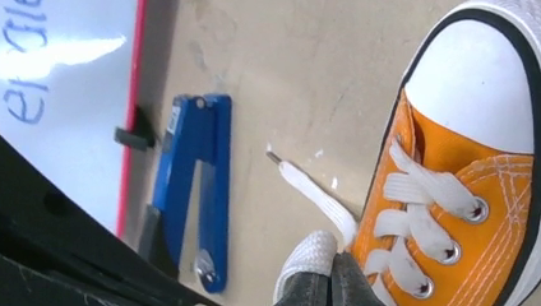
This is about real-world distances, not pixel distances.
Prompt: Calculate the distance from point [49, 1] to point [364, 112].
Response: 32.4cm

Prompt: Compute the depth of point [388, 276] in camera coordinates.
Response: 19.4cm

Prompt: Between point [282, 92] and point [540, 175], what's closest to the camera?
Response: point [540, 175]

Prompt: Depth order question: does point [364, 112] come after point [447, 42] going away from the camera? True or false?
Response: true

